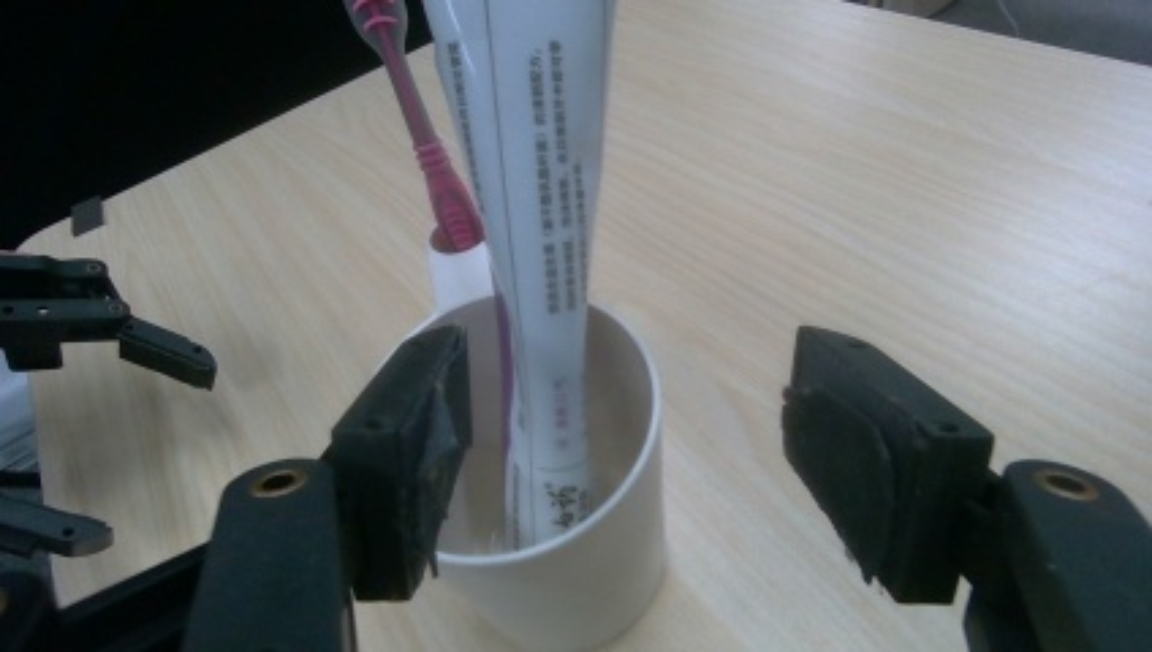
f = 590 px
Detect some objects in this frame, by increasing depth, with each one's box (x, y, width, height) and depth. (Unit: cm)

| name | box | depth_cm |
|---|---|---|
| white toothpaste tube | [427, 0, 187, 549] | 12.1 |
| white cup | [421, 299, 245, 350] | 14.5 |
| pink toothbrush | [345, 0, 139, 253] | 18.4 |

